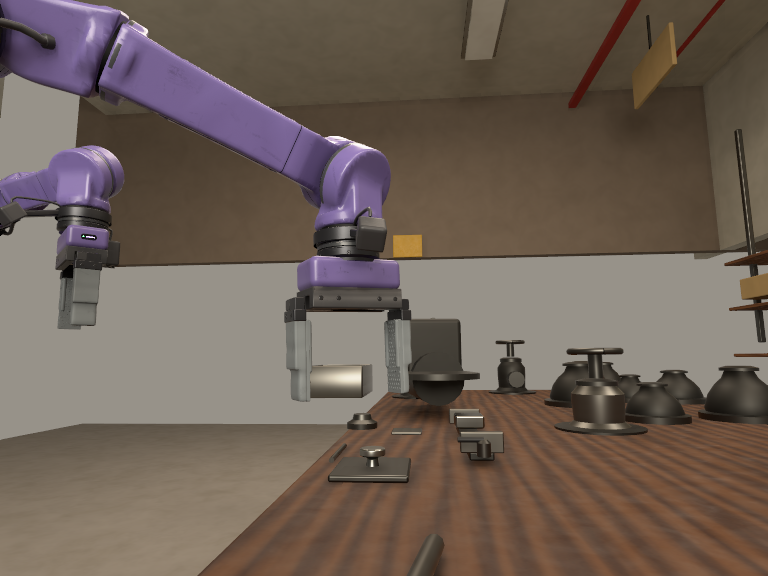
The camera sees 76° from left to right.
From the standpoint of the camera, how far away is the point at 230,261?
785.8 cm

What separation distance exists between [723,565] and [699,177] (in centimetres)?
841.3

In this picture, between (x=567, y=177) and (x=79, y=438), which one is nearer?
(x=79, y=438)

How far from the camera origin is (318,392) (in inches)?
110.62

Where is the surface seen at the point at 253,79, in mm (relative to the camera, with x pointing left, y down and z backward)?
(1949, -3114, -7365)

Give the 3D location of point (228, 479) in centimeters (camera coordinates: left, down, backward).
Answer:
(139.8, 172.2, -443.5)

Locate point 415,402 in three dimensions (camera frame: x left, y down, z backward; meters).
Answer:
(-0.159, 0.579, -2.492)

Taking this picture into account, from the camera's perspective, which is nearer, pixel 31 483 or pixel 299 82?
pixel 31 483

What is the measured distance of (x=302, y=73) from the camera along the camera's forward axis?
7220mm

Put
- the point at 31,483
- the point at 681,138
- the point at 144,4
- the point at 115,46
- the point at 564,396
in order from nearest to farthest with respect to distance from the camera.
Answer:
1. the point at 115,46
2. the point at 564,396
3. the point at 31,483
4. the point at 144,4
5. the point at 681,138

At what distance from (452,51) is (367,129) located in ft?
6.088

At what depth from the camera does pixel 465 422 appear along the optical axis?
4.473ft

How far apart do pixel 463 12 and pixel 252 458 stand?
5742mm

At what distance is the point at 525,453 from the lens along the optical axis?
116.5 centimetres

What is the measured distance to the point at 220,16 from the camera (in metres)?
6.002

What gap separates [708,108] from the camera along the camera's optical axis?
24.580 ft

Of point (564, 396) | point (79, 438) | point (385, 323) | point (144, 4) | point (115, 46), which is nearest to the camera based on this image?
point (115, 46)

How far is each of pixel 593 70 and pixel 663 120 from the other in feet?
5.828

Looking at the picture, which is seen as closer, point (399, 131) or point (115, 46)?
point (115, 46)

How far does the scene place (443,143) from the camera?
25.726 ft

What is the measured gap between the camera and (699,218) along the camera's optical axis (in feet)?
24.135

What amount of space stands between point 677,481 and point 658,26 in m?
7.126

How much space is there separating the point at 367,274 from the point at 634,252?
7.882 meters
